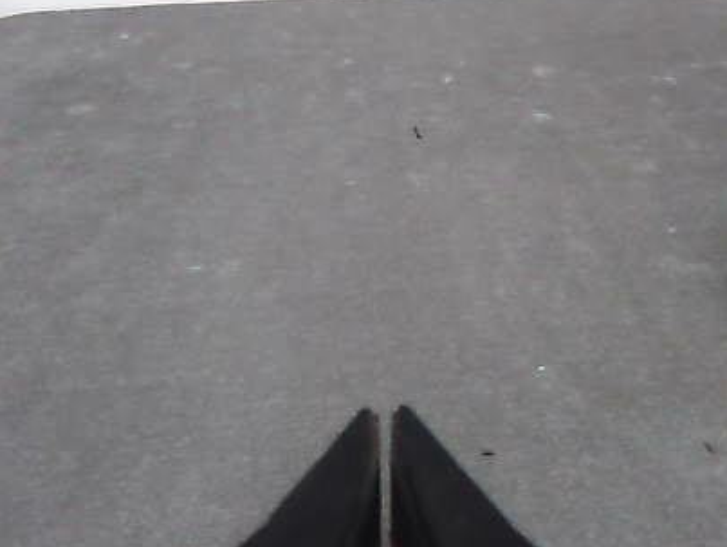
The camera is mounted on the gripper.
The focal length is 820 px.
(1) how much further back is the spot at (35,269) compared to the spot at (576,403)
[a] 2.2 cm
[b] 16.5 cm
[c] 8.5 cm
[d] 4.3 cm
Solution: [c]
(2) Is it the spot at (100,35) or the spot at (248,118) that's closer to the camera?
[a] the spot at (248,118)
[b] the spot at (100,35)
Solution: [a]
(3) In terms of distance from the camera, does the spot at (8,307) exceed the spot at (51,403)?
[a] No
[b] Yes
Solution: [b]
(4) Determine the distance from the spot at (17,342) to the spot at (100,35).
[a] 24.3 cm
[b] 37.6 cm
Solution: [b]
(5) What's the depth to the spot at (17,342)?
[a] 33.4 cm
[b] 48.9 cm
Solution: [a]
